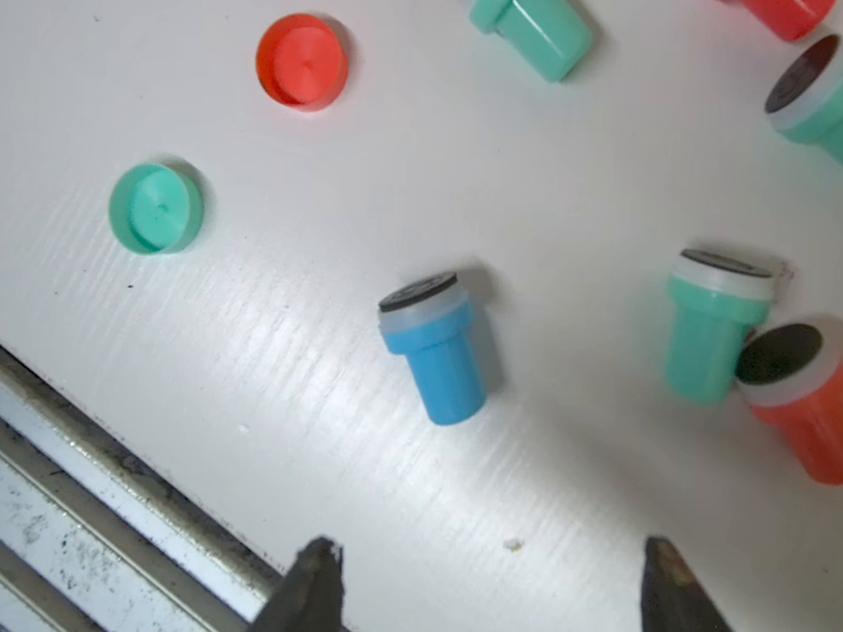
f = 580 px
Question: To put the red cap @ <302, 59> on the opposite side of the red stamp @ <806, 405> in the camera's view, should it be moved left or right?
Answer: Right.

Question: Would moving the red stamp @ <806, 405> rightward in the camera view bring it horizontally closer to the red cap @ <302, 59>?
Answer: No.

Question: Suppose a gust pushed the blue stamp @ <436, 352> leftward in the camera's view. Would that bring it nearer to the green cap @ <154, 209> side to side?
Answer: Yes.

Question: To put a marker next to the green cap @ <154, 209> on the side nearest the green stamp @ <712, 327>, should it go on the right or left of the green cap @ <154, 209> in the photo?
Answer: Right.

Question: A pointer held at the green stamp @ <712, 327> should indicate the blue stamp @ <436, 352>. Which way in the image does it aim horizontally, left or right?
Answer: Left.

